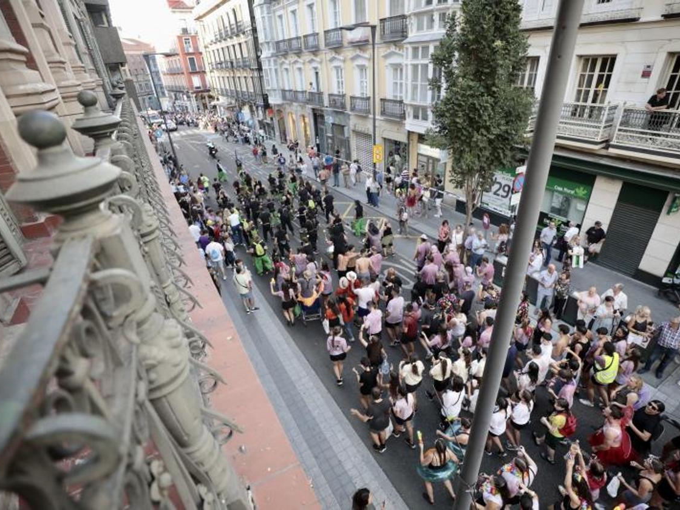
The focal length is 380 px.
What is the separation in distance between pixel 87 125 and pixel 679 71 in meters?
14.0

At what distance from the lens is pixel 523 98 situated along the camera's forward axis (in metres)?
10.2

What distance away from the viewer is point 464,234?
12.8m

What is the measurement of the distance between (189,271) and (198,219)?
8.96 m

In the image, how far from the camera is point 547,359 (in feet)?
23.1

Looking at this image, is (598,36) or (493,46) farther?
(598,36)

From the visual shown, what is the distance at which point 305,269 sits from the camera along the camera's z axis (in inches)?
427

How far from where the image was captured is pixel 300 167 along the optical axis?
2491 centimetres

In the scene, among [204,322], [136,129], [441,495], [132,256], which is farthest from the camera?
[136,129]

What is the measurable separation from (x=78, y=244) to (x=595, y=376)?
835 centimetres

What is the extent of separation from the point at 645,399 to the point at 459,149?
23.9 feet

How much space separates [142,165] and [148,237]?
263cm

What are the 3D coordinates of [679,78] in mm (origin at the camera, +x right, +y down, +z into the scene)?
(9230, -4794, 10351)

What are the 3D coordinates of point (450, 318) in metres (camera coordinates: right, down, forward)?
(2.42, 1.38, 8.30)

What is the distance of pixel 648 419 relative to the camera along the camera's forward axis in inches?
230

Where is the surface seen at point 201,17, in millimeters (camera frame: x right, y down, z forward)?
(-18976, -32564, 52092)

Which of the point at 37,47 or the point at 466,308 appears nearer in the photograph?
the point at 37,47

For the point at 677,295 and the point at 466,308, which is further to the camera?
the point at 677,295

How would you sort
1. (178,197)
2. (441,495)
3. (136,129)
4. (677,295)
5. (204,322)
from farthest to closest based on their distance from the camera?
(178,197), (677,295), (136,129), (441,495), (204,322)

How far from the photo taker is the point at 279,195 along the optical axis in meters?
19.0

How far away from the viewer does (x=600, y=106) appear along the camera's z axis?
38.8 ft

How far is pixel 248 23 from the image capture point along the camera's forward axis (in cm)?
3862

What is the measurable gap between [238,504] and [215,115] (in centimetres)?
6521
